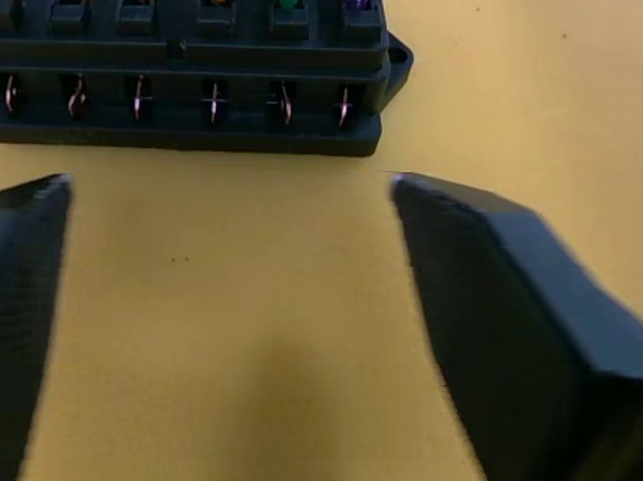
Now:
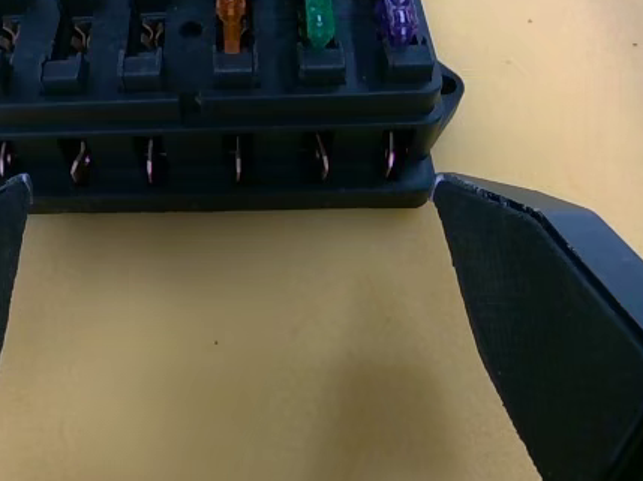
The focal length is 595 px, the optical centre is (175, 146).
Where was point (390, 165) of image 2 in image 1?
[343, 115]
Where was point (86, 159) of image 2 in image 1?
[82, 96]
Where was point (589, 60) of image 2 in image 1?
[523, 45]
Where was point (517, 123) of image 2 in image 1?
[457, 93]
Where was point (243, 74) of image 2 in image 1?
[222, 24]
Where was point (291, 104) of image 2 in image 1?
[262, 53]
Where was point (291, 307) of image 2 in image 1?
[252, 231]
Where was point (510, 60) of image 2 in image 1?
[456, 41]
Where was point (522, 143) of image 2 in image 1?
[459, 109]
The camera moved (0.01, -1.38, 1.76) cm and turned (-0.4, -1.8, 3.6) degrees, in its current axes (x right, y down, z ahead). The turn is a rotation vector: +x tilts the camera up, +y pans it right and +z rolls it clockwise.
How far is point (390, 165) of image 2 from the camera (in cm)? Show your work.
Match in image 1: (343, 115)
Lens distortion: small
Corrected for the turn = (343, 115) rotated by (0.4, 1.8, -3.6) degrees = (361, 99)
Shift in y = 99 - 165 = -66 px
Pixels from centre = 99 - 146 = -47 px
Depth = (focal length * move down - pixels from centre * move ahead) / shift = (595 * (-1.38) - (-47) * 1.76) / (-66) = (-821.1 - (-82.72)) / (-66) = -738.38 / (-66) = 11.2 cm
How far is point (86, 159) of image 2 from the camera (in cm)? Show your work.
Match in image 1: (82, 96)
Lens distortion: small
Corrected for the turn = (82, 96) rotated by (0.4, 1.8, -3.6) degrees = (98, 97)
Shift in y = 97 - 159 = -62 px
Pixels from centre = 97 - 146 = -49 px
Depth = (focal length * move down - pixels from centre * move ahead) / shift = (595 * (-1.38) - (-49) * 1.76) / (-62) = (-821.1 - (-86.24)) / (-62) = -734.86 / (-62) = 11.9 cm
